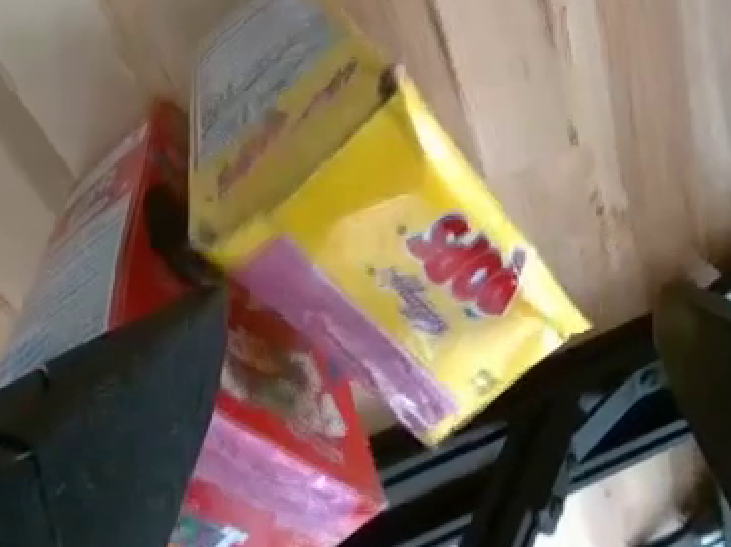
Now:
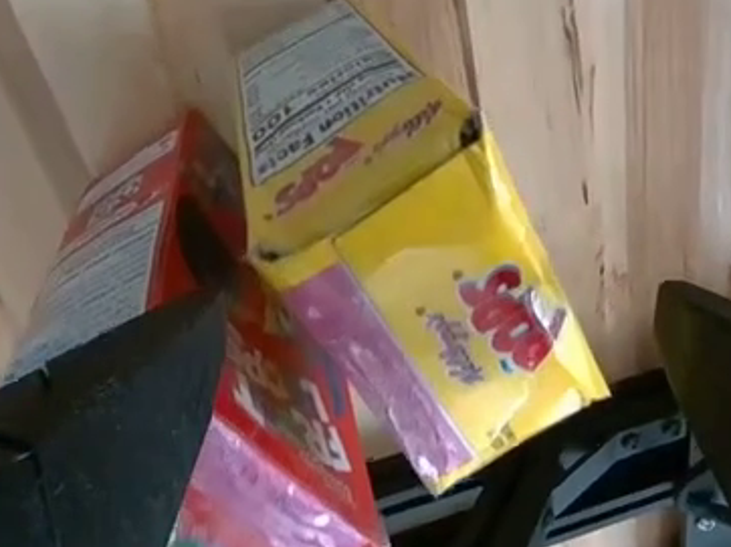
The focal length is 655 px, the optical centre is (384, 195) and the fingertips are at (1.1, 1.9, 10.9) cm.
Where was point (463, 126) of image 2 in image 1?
[379, 81]
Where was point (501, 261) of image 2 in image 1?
[444, 211]
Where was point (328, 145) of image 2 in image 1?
[261, 119]
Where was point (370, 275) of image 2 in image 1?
[313, 241]
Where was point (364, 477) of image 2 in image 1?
[360, 437]
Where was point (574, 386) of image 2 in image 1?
[549, 324]
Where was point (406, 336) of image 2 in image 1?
[361, 295]
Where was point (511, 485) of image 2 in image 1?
[532, 435]
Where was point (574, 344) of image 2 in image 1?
[541, 282]
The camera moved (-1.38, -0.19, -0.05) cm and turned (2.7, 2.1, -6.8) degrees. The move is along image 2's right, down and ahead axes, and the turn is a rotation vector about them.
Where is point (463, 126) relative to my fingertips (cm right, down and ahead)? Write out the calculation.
Match in image 1: (379, 81)
Lens distortion: small
Corrected for the turn = (379, 81) rotated by (-2.7, -2.1, 6.8) degrees = (367, 111)
Parallax in x = 367 - 463 = -96 px
Pixels from centre = 367 - 384 = -17 px
Depth = (focal length * move right - pixels from centre * move ahead) / parallax = (655 * (-1.38) - (-17) * (-0.05)) / (-96) = (-903.9 - 0.85) / (-96) = -904.75 / (-96) = 9.4 cm
Right of the camera = (x - centre x) * depth / focal length = (463 - 384) * 9.4 / 655 = 1.1 cm
Down from the camera = (y - centre y) * depth / focal length = (126 - 195) * 9.4 / 655 = -1.0 cm
From the fingertips = (right, down, depth) - fingertips = (1.1, -1.0, 9.4) - (1.1, 1.9, 10.9) = (0.0, -2.9, -1.5) cm
Between the fingers? no
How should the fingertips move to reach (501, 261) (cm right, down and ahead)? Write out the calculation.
Match in image 1: (444, 211)
Lens distortion: small
Corrected for the turn = (444, 211) rotated by (-2.7, -2.1, 6.8) degrees = (416, 247)
Parallax in x = 416 - 501 = -85 px
Pixels from centre = 416 - 384 = 32 px
Depth = (focal length * move right - pixels from centre * move ahead) / parallax = (655 * (-1.38) - 32 * (-0.05)) / (-85) = (-903.9 - (-1.6)) / (-85) = -902.3 / (-85) = 10.6 cm
Right of the camera = (x - centre x) * depth / focal length = (501 - 384) * 10.6 / 655 = 1.9 cm
Down from the camera = (y - centre y) * depth / focal length = (261 - 195) * 10.6 / 655 = 1.1 cm
From the fingertips = (right, down, depth) - fingertips = (1.9, 1.1, 10.6) - (1.1, 1.9, 10.9) = (0.8, -0.8, -0.3) cm
Between the fingers? yes
